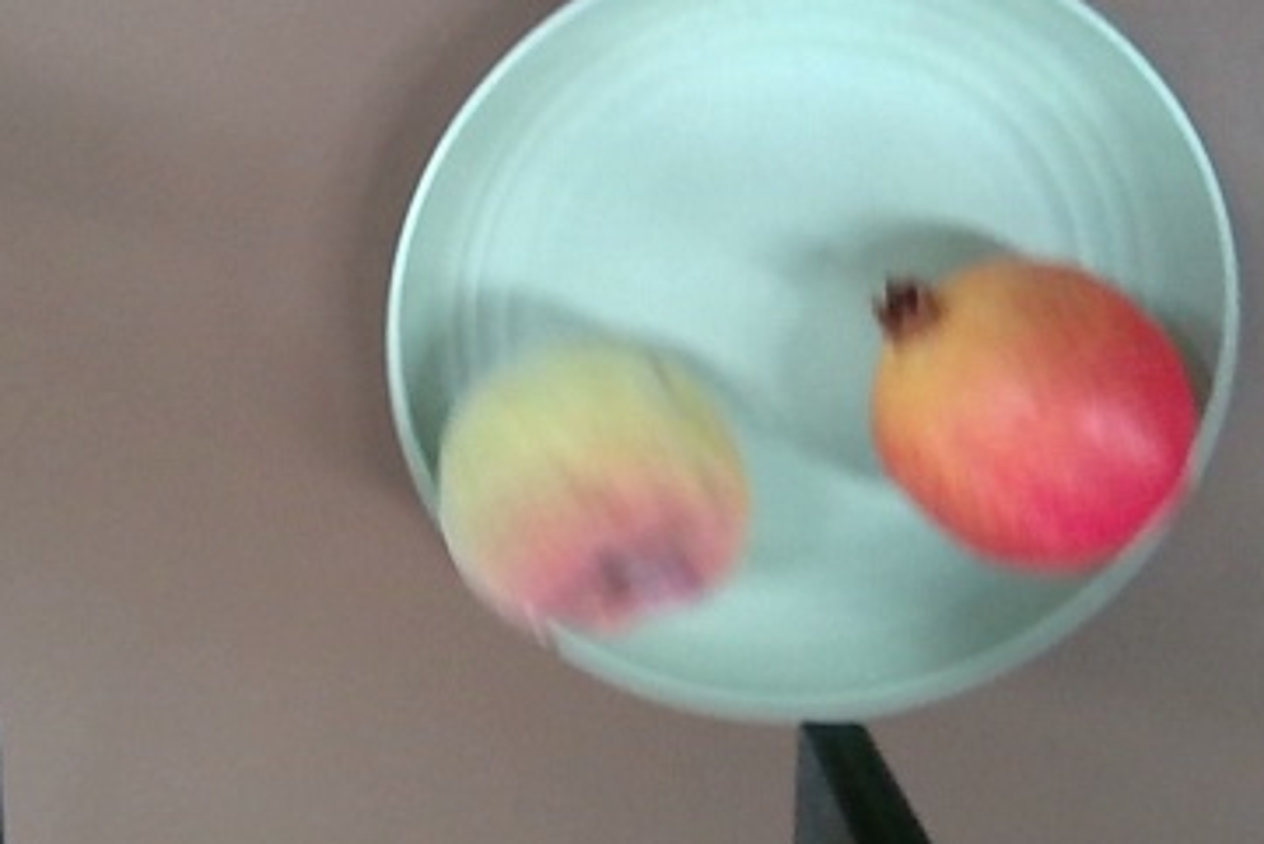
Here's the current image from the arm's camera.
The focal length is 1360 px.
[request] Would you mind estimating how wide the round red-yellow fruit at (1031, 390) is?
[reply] The estimated width of the round red-yellow fruit at (1031, 390) is 76 millimetres.
